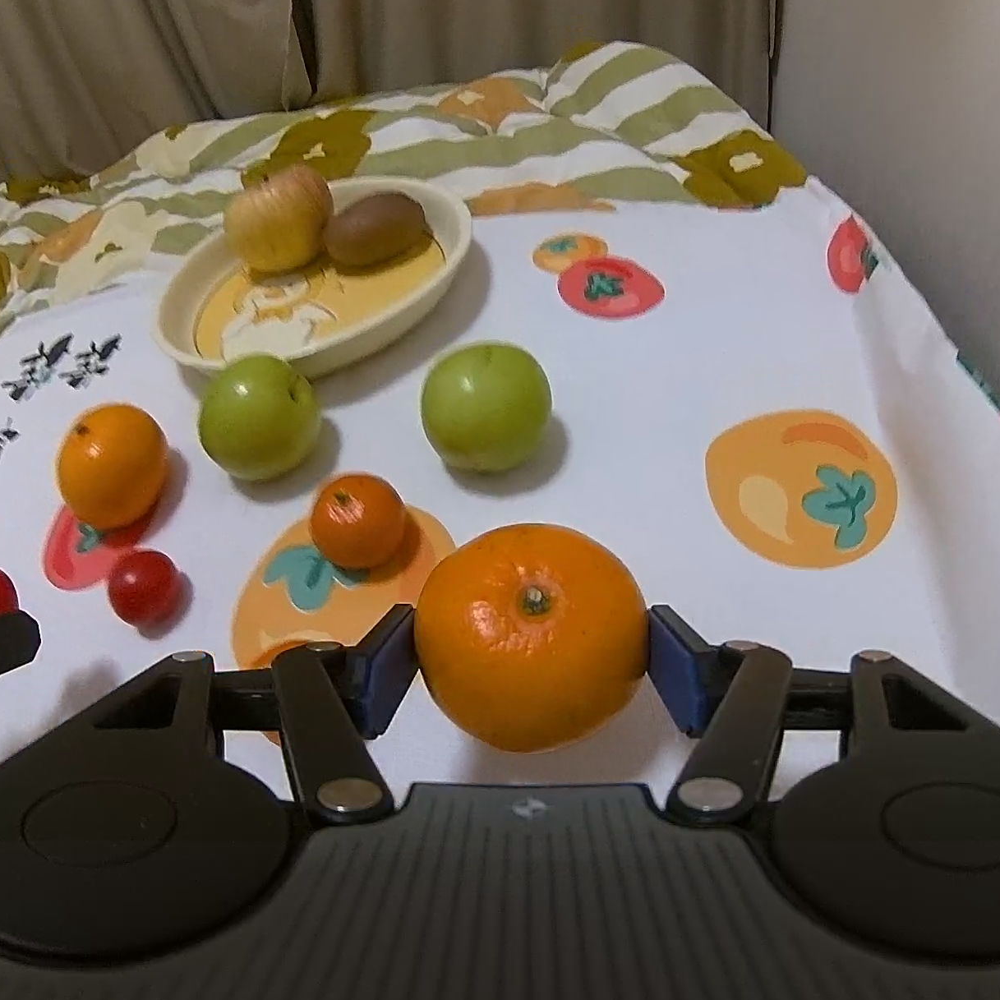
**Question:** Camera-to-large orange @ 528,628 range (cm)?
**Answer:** 11.7 cm

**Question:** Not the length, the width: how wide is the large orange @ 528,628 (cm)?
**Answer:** 5.0 cm

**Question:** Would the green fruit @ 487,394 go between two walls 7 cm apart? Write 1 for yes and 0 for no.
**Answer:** 1

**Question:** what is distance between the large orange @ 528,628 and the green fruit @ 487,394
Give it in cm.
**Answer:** 12.5 cm

